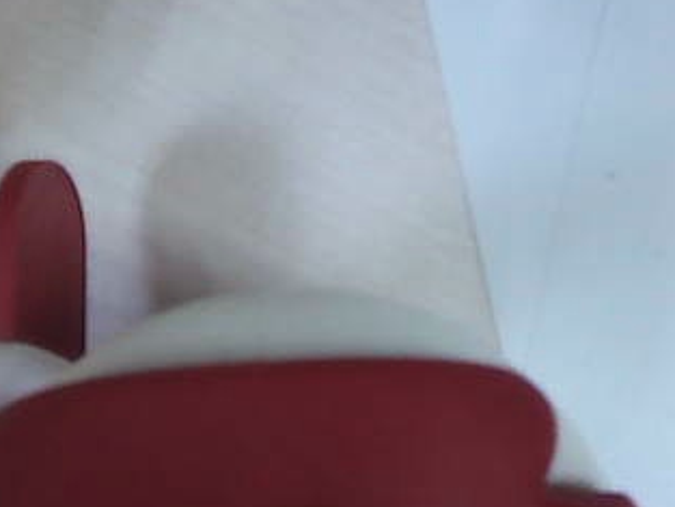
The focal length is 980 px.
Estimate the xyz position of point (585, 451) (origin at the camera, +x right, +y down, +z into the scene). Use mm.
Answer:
(36, 29, 143)

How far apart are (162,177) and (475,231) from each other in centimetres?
4.5

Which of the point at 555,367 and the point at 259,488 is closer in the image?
the point at 259,488

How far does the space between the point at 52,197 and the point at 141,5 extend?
0.100 ft

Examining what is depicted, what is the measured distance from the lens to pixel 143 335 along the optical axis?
136 mm

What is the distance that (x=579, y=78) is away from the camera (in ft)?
0.46

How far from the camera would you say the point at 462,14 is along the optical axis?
0.14m

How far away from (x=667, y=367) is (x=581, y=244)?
2.2 centimetres

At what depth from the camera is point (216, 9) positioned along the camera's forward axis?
13.8 centimetres

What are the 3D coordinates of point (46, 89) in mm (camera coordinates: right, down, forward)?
(-41, -23, 138)

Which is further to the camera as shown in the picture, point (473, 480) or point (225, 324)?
point (225, 324)

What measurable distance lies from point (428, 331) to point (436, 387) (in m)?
0.06

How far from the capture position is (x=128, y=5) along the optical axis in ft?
0.45

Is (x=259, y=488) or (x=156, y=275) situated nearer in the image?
(x=259, y=488)

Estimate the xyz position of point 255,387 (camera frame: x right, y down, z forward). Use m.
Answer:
(-0.006, 0.010, 0.076)

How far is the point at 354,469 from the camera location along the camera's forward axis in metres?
0.07

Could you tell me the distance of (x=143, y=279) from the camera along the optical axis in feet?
0.46

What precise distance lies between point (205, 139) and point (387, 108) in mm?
26

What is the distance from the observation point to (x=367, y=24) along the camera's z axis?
0.453ft

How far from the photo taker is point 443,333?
14.1 centimetres

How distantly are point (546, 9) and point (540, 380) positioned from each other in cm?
5.3
